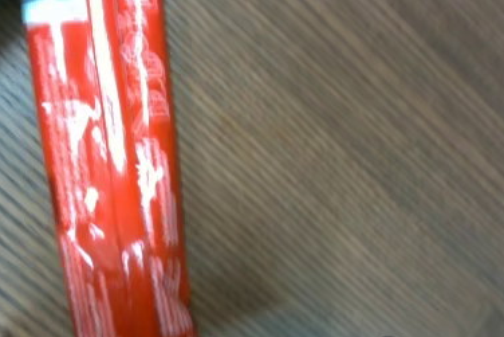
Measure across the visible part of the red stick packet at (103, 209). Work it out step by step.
Physical size ≈ 2.8 cm
Endpoints: (55, 217), (180, 199)
Size in the image = √((180 − 55)² + (217 − 199)²) = 126 px
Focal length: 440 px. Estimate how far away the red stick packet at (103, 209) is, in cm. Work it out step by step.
Distance from the camera = focal length × physical size ÷ size in the image = 440 × 2.8 ÷ 126 = 9.8 cm
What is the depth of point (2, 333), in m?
0.099
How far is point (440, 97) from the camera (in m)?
0.126
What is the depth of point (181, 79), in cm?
10.7
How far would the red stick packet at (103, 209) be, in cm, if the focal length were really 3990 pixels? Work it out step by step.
Distance from the camera = focal length × physical size ÷ size in the image = 3990 × 2.8 ÷ 126 = 88.7 cm
